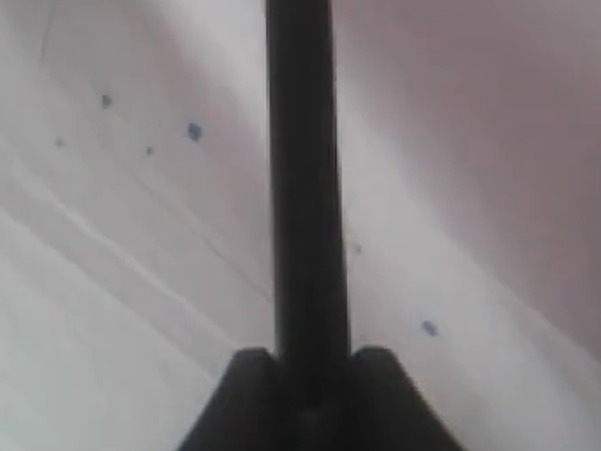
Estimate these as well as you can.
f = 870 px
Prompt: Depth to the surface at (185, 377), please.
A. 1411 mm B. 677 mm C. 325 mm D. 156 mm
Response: B

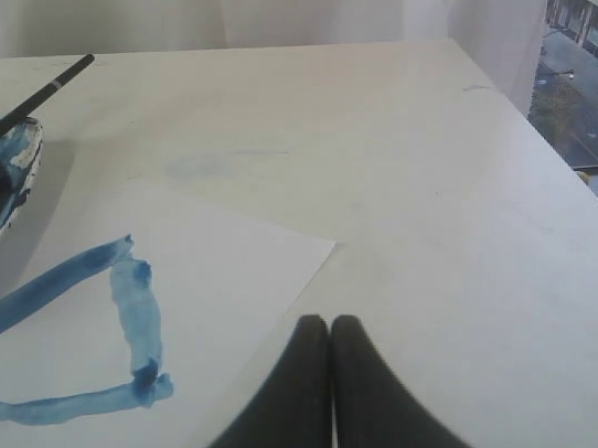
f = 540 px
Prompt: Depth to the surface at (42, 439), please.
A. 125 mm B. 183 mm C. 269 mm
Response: C

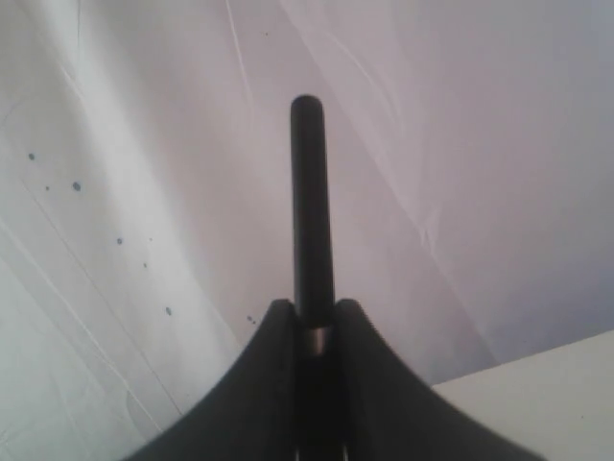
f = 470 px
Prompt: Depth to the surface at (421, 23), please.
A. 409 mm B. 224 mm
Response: A

